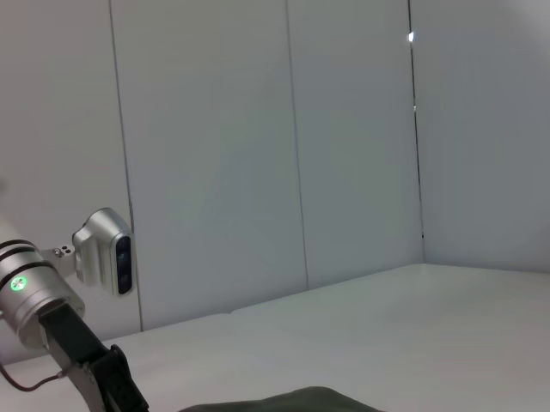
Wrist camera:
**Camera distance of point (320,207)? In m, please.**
approx. 1.180 m

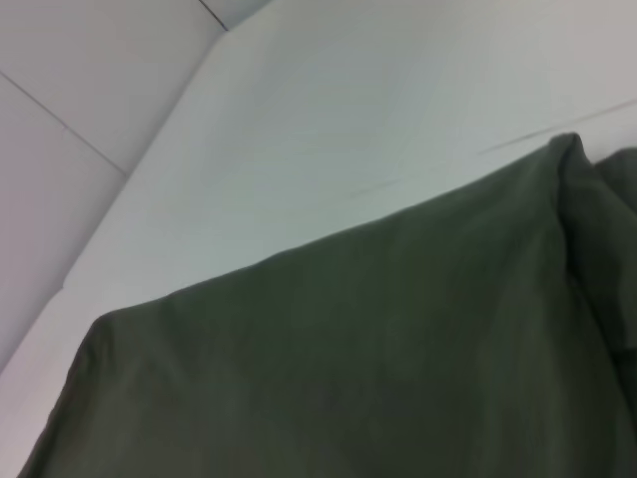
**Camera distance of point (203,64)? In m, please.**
approx. 1.147 m

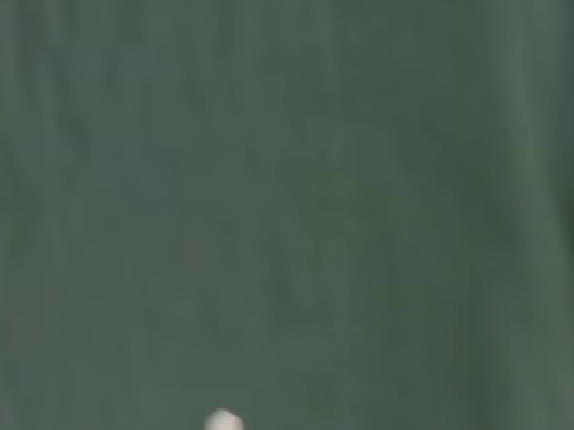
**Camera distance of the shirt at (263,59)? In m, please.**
approx. 0.374 m

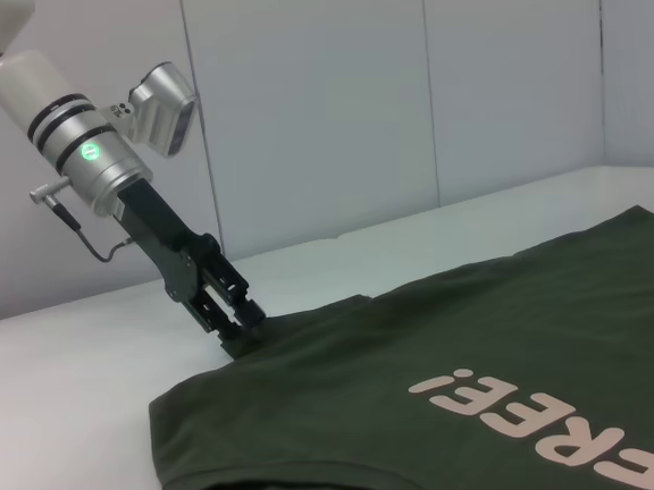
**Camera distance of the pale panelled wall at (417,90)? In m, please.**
approx. 1.084 m

